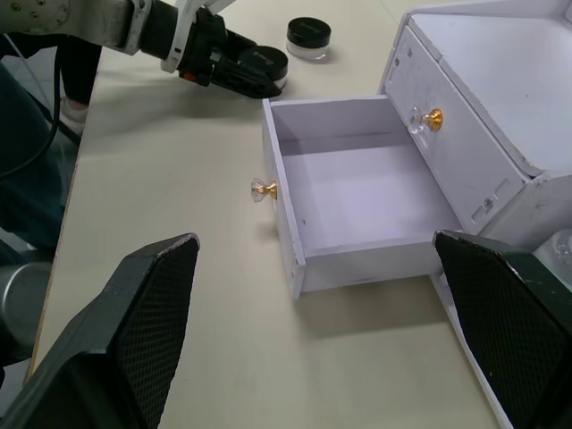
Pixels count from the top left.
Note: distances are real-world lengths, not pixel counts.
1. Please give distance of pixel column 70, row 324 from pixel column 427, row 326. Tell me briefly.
roughly 22.2 cm
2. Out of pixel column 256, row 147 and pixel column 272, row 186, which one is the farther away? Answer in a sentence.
That would be pixel column 256, row 147.
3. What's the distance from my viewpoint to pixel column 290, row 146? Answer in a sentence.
It's roughly 30.2 cm from the lens.
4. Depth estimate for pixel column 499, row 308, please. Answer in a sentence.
That's 7.4 cm.
